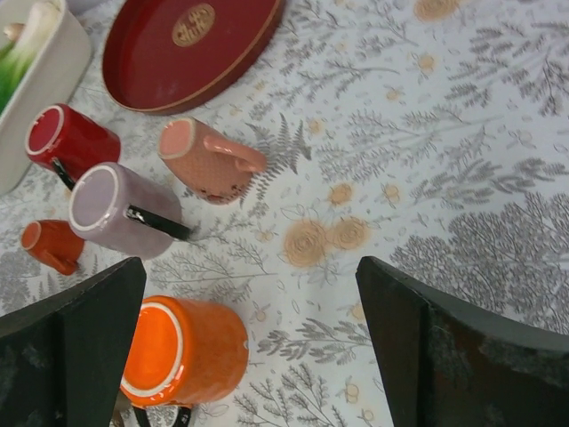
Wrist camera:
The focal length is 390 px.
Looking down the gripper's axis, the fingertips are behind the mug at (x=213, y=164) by 18.8 centimetres.
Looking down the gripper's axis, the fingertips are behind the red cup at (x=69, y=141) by 28.6 centimetres.
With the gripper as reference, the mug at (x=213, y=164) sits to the left.
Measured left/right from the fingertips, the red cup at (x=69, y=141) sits 22.1 centimetres to the left.
